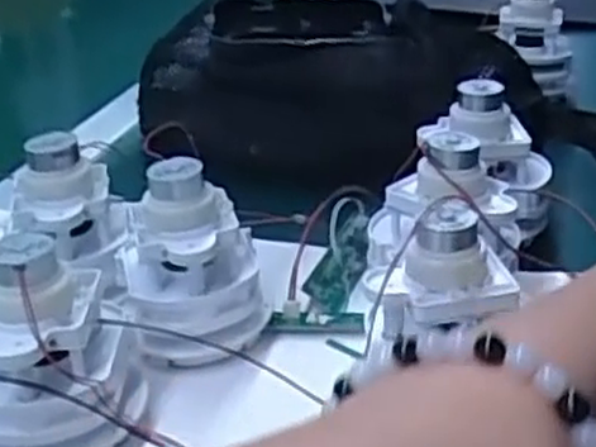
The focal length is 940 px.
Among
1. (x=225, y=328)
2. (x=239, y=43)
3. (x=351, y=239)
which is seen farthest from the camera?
(x=239, y=43)

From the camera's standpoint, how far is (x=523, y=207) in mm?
481

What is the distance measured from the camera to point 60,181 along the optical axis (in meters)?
0.440

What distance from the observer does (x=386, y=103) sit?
1.744 ft

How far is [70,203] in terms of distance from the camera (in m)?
0.440

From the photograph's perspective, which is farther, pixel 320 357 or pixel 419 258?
pixel 320 357

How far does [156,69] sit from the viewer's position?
0.636 m

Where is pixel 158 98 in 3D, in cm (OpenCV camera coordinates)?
(-9.6, -8.7, 65.1)

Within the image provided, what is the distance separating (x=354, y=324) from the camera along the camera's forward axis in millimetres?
444

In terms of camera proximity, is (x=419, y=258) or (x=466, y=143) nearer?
(x=419, y=258)

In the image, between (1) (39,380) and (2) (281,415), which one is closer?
(1) (39,380)

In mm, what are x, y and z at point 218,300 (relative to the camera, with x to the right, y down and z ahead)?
(-34, 33, 411)

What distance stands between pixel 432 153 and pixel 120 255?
15.1 centimetres

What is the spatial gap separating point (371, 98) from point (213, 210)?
0.522 feet

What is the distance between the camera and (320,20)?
22.97 inches

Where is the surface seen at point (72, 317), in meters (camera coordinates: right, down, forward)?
(-0.084, 0.034, 0.360)

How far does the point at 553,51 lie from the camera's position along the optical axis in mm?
692

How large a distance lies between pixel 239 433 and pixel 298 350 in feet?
0.147

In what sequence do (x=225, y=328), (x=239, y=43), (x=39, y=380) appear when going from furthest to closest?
(x=239, y=43)
(x=225, y=328)
(x=39, y=380)

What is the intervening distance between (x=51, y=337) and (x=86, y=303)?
19mm

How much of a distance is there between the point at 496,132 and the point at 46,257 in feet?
0.809

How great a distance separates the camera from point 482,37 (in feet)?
1.761

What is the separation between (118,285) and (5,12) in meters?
0.961
